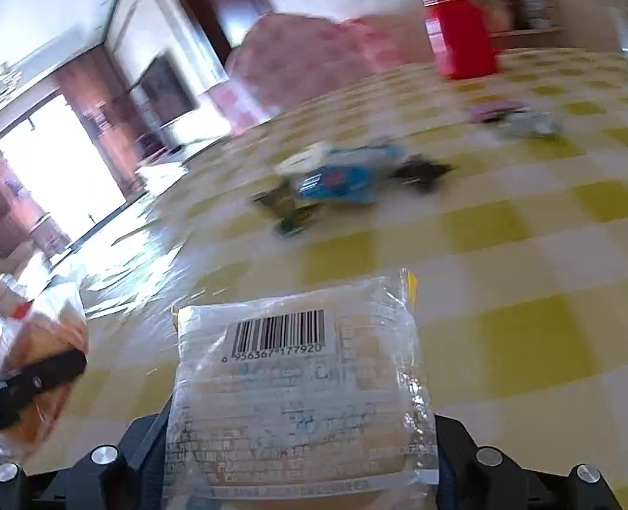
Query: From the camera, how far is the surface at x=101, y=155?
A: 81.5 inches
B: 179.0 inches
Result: B: 179.0 inches
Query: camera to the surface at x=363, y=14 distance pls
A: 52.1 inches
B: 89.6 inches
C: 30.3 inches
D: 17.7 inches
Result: A: 52.1 inches
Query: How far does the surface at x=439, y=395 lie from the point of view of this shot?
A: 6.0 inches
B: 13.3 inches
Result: A: 6.0 inches
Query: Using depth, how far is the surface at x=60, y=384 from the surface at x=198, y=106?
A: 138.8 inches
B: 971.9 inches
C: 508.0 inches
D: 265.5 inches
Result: A: 138.8 inches
